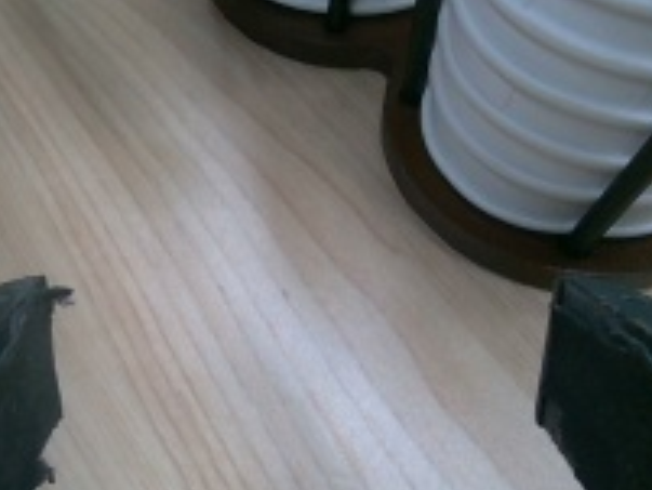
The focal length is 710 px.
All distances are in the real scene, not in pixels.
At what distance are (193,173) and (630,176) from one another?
0.119m

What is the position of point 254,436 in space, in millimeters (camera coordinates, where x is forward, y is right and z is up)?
(173, -18, -48)

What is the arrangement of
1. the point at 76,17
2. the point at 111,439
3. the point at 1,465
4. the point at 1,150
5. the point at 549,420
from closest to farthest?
1. the point at 1,465
2. the point at 549,420
3. the point at 111,439
4. the point at 1,150
5. the point at 76,17

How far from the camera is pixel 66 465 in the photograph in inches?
6.57

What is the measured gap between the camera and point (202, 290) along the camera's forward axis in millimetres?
194

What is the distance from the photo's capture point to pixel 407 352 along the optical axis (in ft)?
0.614

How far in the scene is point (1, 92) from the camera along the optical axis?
0.752 feet

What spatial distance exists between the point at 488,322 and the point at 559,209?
3.4cm

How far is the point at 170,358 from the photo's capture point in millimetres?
183

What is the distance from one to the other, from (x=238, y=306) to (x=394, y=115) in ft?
0.241

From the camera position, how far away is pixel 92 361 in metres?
0.181

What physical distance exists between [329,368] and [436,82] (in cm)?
8.1

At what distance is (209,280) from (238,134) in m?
0.052

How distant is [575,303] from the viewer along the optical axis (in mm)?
94

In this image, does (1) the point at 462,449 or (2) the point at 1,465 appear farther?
(1) the point at 462,449

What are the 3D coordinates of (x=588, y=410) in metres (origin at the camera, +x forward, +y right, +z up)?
(0.091, 0.032, -0.021)

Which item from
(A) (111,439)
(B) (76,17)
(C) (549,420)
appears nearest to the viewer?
(C) (549,420)

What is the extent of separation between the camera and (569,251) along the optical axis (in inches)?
7.39

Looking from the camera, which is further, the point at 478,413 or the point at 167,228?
the point at 167,228

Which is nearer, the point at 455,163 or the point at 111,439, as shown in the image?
the point at 111,439

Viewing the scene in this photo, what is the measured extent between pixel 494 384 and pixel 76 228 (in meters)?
0.125

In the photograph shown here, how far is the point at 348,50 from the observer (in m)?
0.231

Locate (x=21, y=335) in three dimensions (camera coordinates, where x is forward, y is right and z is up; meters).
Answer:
(0.082, -0.037, -0.011)
